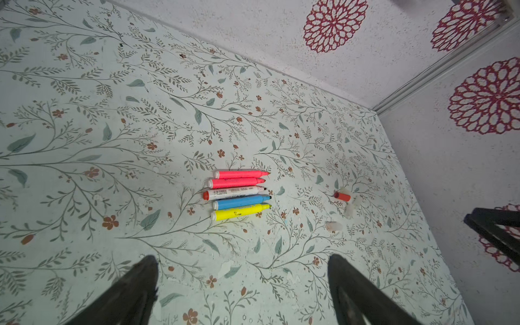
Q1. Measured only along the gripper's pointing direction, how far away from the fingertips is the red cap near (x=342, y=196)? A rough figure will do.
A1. 31 centimeters.

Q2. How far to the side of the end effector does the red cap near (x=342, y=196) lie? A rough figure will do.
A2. Right 25 centimeters.

